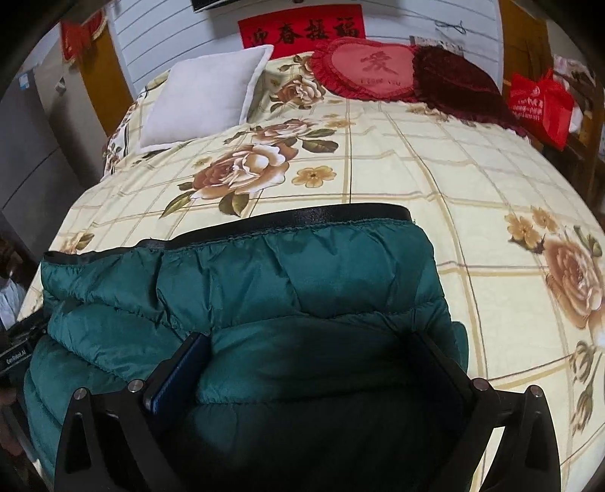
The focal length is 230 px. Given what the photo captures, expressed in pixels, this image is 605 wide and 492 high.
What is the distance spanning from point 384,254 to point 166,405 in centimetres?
11.8

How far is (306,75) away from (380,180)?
28.48 inches

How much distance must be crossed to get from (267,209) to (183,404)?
0.712 ft

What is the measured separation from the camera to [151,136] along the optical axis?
0.543 metres

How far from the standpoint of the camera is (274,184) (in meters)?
0.284

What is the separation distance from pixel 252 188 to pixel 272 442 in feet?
0.933

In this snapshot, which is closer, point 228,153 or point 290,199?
point 290,199

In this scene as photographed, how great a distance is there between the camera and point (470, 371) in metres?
0.120

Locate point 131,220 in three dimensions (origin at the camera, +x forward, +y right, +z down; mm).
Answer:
(322, -303, -86)

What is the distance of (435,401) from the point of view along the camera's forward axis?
0.235ft

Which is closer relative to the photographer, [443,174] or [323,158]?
[443,174]

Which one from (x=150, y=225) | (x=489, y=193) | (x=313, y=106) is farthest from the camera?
(x=313, y=106)

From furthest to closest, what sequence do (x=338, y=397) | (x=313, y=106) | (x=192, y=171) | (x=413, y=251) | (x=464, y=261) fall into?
(x=313, y=106) → (x=192, y=171) → (x=464, y=261) → (x=413, y=251) → (x=338, y=397)

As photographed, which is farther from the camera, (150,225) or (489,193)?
(150,225)

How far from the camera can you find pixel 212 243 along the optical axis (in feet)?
0.413

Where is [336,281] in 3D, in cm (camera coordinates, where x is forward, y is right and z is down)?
(11.6, 1.6, 0.6)

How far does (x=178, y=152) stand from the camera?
489mm

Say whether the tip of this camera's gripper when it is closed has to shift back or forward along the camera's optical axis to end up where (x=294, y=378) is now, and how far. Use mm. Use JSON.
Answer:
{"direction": "back", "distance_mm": 36}

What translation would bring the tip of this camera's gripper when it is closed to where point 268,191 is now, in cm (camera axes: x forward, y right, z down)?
(14.9, -4.6, -13.3)

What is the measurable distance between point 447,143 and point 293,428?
1.451 ft

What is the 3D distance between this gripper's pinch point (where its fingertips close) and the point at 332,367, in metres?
0.036

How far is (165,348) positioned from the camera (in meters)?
0.112

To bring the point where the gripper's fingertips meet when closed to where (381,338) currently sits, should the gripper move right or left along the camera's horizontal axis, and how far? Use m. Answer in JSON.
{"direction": "right", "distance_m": 0.036}

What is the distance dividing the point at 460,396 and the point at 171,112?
2.718ft

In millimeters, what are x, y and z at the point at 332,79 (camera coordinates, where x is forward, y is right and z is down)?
(633, 100, -683)

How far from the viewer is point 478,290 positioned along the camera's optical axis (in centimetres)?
15.3

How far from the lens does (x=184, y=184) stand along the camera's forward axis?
348 mm
